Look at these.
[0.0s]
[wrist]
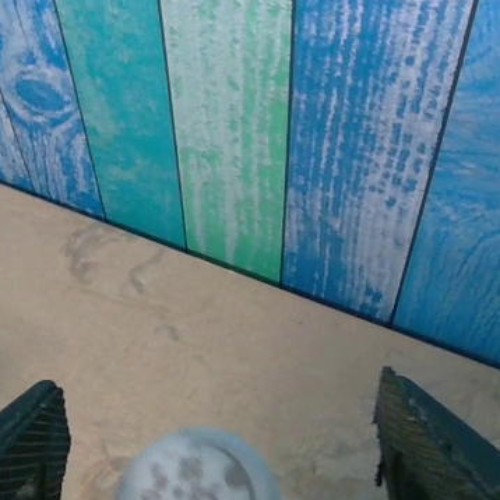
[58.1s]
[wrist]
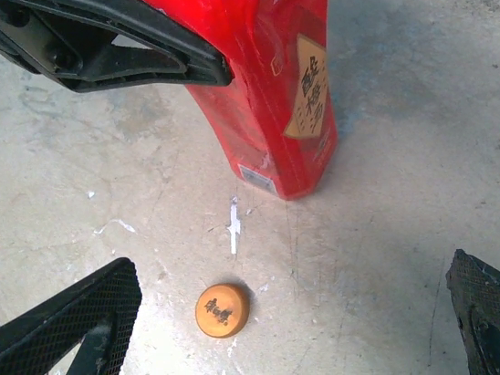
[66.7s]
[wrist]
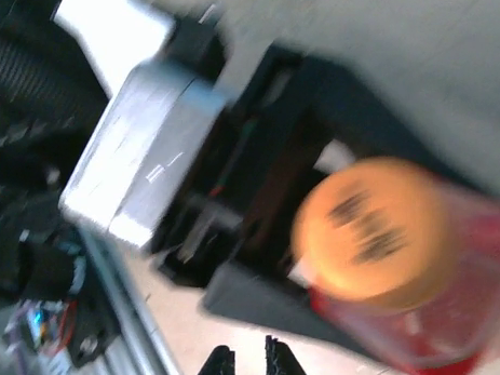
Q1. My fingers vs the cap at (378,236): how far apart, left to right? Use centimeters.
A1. right: 2.4

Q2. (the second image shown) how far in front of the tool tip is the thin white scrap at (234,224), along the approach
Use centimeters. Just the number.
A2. 11.7

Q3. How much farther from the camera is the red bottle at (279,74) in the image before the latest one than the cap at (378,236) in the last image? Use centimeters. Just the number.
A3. 3.6

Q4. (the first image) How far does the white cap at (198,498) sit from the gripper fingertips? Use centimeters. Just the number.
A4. 1.5

